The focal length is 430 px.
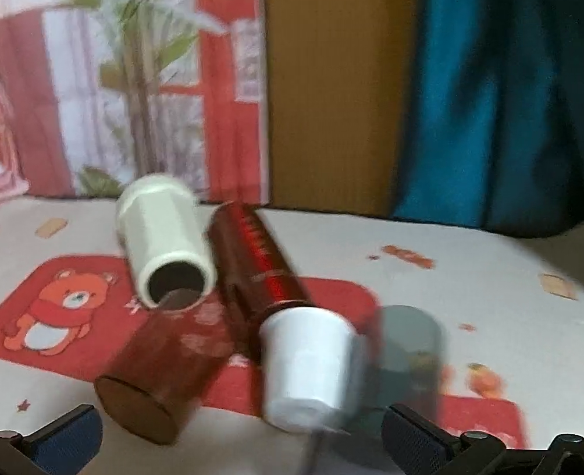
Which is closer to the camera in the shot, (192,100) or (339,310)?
(339,310)

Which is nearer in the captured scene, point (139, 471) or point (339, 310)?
point (139, 471)

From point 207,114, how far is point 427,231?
43.0 cm

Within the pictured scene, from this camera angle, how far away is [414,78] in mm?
471

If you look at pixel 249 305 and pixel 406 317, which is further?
pixel 249 305

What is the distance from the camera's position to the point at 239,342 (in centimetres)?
34.8

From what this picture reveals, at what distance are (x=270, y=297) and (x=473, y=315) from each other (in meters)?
0.206

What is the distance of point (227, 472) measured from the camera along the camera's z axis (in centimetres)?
24.0

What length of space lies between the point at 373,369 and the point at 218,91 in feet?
1.959

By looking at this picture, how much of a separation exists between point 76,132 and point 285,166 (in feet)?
1.319

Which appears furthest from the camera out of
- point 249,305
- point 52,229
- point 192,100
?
point 192,100

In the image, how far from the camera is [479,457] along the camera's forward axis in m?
0.075

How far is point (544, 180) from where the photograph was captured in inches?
18.59

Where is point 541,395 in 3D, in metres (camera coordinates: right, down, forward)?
(0.209, 0.119, 0.296)

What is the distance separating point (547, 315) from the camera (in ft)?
1.276

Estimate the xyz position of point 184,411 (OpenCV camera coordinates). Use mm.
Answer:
(-68, 109, 252)

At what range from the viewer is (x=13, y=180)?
0.770 m

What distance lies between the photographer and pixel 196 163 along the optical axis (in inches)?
30.59

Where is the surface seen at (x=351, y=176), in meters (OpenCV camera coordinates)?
(0.089, -0.093, 0.643)

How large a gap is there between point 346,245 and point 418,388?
0.866 feet

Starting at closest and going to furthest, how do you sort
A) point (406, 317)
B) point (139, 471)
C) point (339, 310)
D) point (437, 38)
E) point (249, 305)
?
point (139, 471), point (406, 317), point (249, 305), point (339, 310), point (437, 38)

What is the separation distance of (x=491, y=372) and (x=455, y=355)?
3.6cm

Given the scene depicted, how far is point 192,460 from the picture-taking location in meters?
0.247
